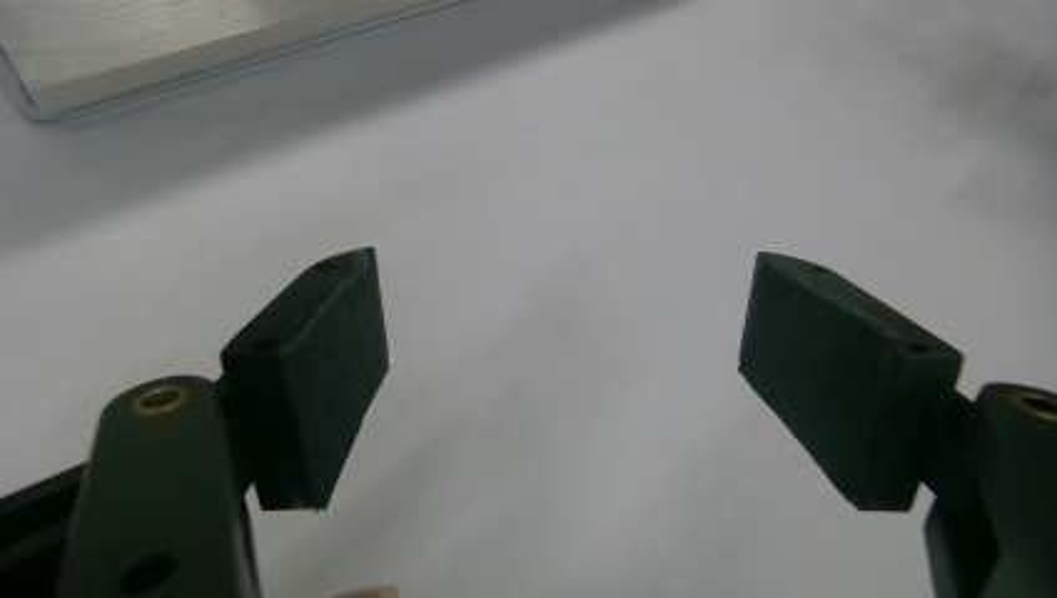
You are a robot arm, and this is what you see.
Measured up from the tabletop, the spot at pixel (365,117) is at 0 mm.
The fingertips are 52 mm off the tabletop.
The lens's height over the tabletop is 148 mm.
